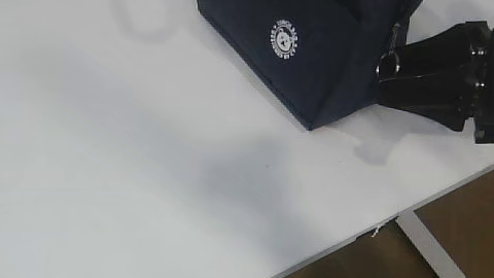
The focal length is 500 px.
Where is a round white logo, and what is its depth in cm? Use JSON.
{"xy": [283, 36], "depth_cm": 46.6}
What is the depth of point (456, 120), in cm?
41.5
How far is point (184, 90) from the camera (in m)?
0.519
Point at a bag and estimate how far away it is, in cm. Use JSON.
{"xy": [313, 33], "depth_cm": 44.0}
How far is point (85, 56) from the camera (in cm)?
52.9
